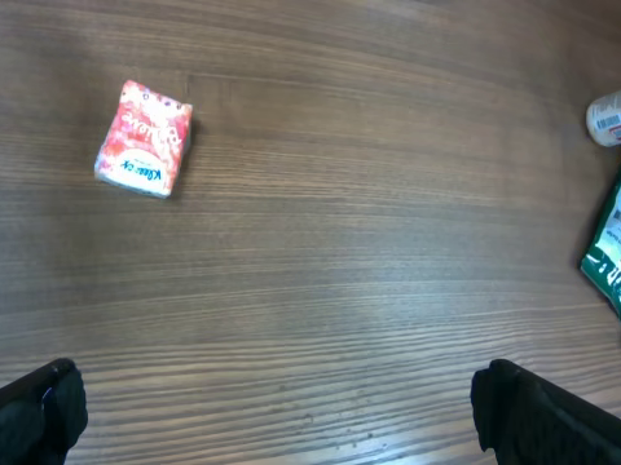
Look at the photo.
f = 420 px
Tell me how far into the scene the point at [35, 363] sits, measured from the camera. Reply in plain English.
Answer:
The depth is 274 mm.
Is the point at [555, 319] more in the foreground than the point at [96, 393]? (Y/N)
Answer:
N
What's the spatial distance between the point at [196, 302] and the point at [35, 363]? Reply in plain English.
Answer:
Best guess: 116 mm.
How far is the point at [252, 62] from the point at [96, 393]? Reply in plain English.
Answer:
The distance is about 299 mm.
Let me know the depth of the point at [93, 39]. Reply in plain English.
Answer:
Approximately 316 mm.
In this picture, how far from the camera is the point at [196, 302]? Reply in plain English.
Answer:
327 mm.
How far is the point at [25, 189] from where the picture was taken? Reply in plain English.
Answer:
Roughly 283 mm from the viewpoint.
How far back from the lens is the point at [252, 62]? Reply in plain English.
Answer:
It's 374 mm away.
